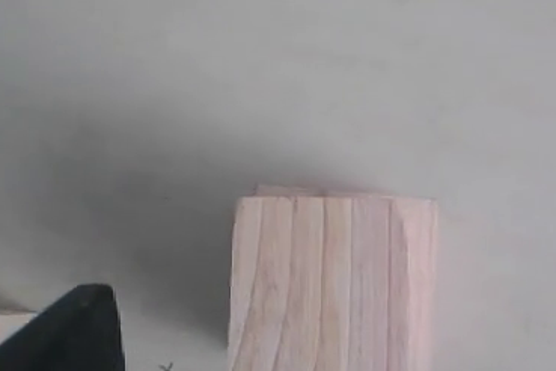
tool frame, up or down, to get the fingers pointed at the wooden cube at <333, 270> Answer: Down
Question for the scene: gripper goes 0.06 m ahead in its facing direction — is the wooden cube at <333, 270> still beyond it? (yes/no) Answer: Yes
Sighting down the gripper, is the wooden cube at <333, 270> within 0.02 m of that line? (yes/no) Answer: No
